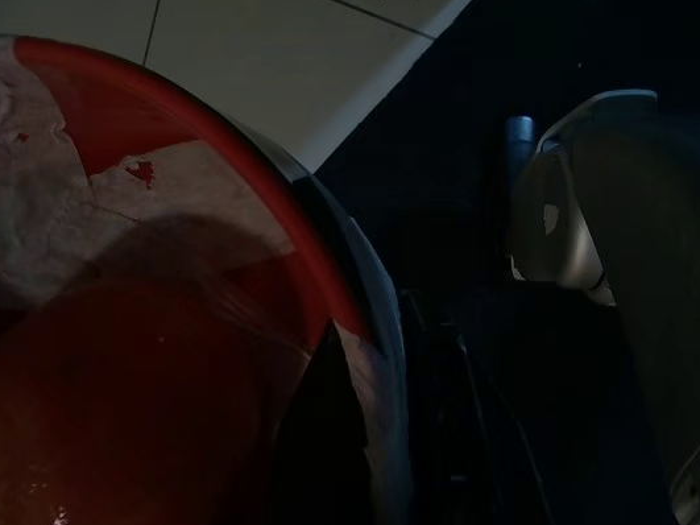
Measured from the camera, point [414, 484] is 7 cm away.
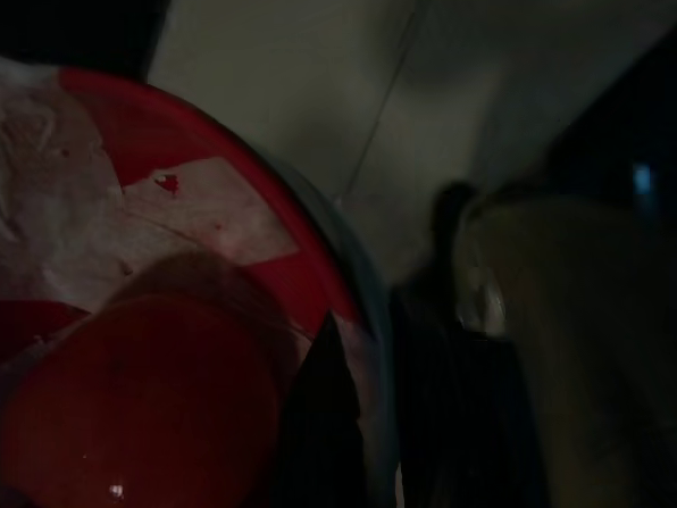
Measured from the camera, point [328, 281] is 7 cm away.
